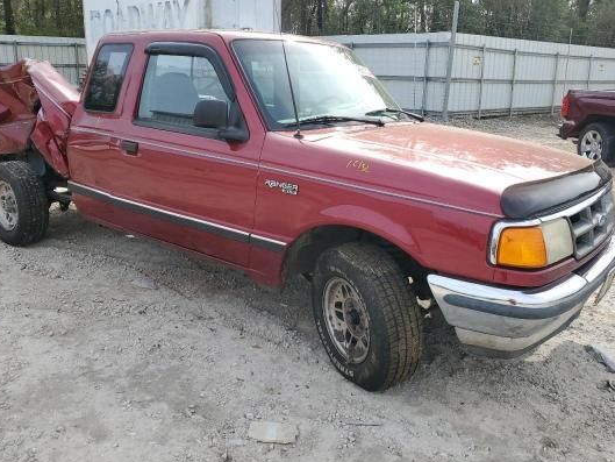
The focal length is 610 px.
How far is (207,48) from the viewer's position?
12.8 feet

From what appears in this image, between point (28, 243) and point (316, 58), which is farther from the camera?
point (28, 243)

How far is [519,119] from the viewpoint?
2027 centimetres

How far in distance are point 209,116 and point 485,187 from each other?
161cm

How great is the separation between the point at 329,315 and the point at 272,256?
19.4 inches

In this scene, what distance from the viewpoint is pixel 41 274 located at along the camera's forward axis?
16.4ft

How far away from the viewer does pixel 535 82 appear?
21.1m

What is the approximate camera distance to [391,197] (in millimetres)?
3035

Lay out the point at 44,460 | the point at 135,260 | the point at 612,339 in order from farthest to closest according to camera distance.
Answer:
the point at 135,260
the point at 612,339
the point at 44,460

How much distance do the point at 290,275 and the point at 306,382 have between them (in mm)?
646

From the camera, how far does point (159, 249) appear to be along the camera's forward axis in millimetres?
5577

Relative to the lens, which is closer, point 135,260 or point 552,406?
point 552,406

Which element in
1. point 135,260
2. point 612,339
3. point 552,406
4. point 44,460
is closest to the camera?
point 44,460

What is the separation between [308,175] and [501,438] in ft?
5.44

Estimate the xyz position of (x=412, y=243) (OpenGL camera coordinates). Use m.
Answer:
(0.51, -0.06, -2.98)

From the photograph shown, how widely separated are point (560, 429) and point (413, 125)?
2101mm

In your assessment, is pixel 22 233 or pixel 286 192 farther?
pixel 22 233

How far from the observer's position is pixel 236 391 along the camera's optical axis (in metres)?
3.39

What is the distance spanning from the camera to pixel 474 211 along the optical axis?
109 inches

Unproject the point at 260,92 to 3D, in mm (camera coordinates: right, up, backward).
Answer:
(-283, 843, -3705)

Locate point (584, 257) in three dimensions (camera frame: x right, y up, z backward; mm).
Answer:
(1408, -135, -3140)

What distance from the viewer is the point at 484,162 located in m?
3.21

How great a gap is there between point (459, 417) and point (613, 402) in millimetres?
882
